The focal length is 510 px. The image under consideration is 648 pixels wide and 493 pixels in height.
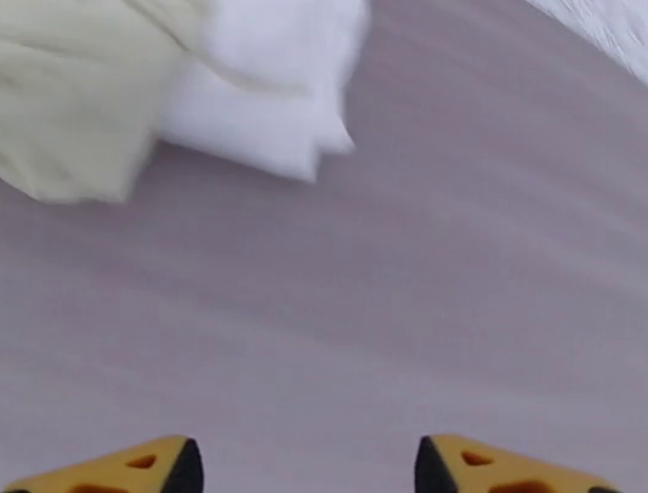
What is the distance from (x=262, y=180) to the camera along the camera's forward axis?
29.3cm

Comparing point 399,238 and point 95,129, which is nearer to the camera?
point 95,129

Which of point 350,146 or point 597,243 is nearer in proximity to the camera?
point 350,146

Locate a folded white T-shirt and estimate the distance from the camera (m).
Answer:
(282, 43), 0.278 m

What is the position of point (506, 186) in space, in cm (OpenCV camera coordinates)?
(13.8, -4.4, 36.5)

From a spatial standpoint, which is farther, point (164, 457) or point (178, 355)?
point (178, 355)

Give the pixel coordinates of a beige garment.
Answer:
[21,43]

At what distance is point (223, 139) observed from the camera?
260 millimetres

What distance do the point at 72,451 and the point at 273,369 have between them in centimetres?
11.8

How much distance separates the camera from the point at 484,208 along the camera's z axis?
0.351 meters

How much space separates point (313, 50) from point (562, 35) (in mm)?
323

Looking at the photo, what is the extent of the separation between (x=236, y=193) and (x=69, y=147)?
0.098 m

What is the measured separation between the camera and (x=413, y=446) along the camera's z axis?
0.955 feet

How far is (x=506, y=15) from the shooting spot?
16.63 inches

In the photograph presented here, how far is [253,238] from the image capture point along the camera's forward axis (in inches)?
11.16

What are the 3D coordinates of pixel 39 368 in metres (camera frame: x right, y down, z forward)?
(-0.143, 0.064, 0.225)

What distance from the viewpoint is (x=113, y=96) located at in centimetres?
21.8

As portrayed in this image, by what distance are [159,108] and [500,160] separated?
252 mm

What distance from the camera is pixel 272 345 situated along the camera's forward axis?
0.274 meters
